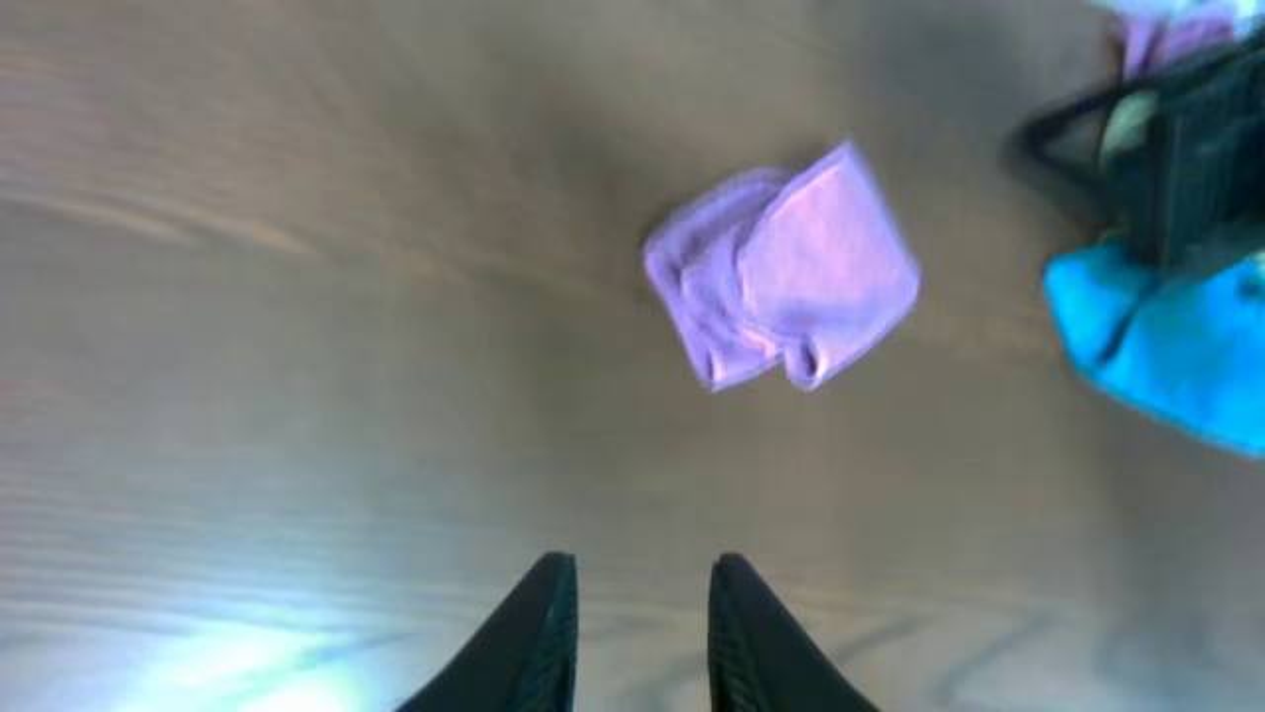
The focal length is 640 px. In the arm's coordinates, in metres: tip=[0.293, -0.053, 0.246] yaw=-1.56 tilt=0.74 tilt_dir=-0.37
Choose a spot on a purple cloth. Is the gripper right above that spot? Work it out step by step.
Purple cloth: pixel (779, 264)
Spot straight below the gripper: (477, 525)
Error right in the picture: about 0.163 m
Error up in the picture: about 0.150 m
Picture right, in the arm's axes = (cos(yaw), sin(yaw)) = (cos(-1.56), sin(-1.56)) = (0.011, -1.000)
Picture up, in the arm's axes = (-sin(yaw), cos(yaw)) = (1.000, 0.011)
Move = error right * picture right + error up * picture up = 0.163 * (0.011, -1.000) + 0.150 * (1.000, 0.011) = (0.152, -0.161) m
Target = tip + move = (0.293, -0.053) + (0.152, -0.161) = (0.445, -0.214) m
Length of the move = sqrt(0.152^2 + (-0.161)^2) = 0.221 m
Lined up (within 0.02 m)? 0.221 >= 0.02, so no
